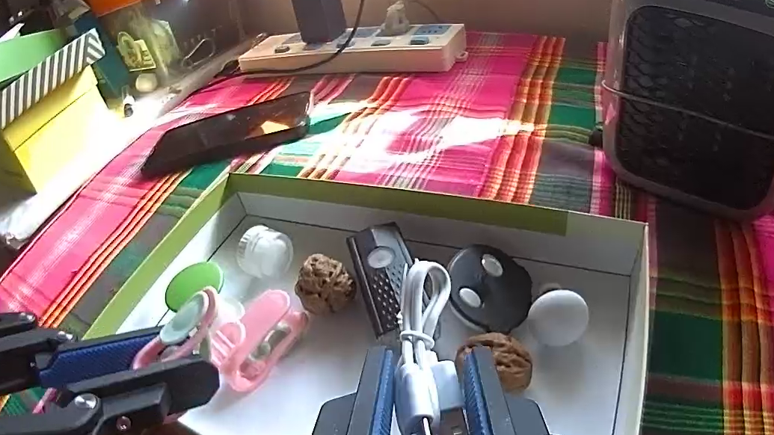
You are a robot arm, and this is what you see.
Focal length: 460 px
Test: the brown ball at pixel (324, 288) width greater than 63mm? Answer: No
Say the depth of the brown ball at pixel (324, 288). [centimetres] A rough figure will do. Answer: 20cm from the camera.
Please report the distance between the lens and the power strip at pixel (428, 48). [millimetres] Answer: I'd say 402mm.
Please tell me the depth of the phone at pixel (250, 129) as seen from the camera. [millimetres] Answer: The camera is 360mm from the phone at pixel (250, 129).
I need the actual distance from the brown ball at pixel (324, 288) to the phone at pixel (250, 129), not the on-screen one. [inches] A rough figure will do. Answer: I get 9in.
